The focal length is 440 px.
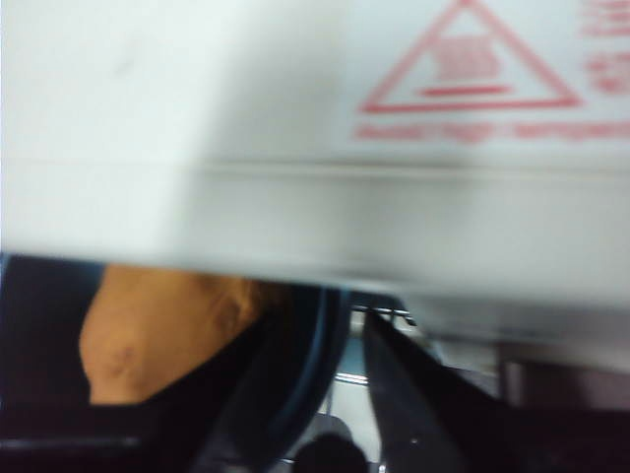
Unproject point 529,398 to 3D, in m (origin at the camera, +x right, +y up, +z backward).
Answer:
(0.058, -0.046, -0.125)

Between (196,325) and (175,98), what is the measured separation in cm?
7.3

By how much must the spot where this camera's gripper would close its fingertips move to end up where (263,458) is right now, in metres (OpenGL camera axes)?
(-0.015, -0.032, 0.018)

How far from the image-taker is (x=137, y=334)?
0.368 feet

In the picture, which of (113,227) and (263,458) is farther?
(263,458)

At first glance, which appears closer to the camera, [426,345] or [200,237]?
[200,237]

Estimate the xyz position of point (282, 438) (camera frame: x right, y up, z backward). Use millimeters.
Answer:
(-11, -55, -121)

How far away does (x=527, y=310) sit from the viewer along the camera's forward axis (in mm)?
58

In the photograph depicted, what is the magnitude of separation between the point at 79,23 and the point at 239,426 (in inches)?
3.22

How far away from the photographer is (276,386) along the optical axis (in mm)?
123

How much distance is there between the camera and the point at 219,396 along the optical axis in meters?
0.08

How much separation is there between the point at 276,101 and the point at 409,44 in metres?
0.02

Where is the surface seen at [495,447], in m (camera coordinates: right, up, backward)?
(0.024, -0.030, -0.062)

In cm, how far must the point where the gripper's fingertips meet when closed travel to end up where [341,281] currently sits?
8.3

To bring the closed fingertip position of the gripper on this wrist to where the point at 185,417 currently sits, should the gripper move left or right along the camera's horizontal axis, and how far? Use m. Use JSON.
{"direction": "left", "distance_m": 0.021}

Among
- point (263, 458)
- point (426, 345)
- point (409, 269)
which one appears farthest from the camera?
point (426, 345)

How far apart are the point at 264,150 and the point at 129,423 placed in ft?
0.12

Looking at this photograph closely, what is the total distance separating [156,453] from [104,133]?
4.3cm

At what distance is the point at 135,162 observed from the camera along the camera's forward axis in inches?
2.37

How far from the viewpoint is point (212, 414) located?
0.259ft

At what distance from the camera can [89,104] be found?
0.209ft

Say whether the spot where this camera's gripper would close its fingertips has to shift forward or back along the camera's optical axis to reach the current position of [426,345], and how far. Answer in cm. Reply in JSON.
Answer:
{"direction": "forward", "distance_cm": 6.7}

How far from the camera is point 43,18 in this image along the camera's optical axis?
7.1cm

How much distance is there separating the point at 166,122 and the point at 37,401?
152mm

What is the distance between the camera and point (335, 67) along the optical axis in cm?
5.6

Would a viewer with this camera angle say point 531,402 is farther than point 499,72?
Yes

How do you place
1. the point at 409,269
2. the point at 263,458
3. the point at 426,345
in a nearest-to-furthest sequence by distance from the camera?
1. the point at 409,269
2. the point at 263,458
3. the point at 426,345
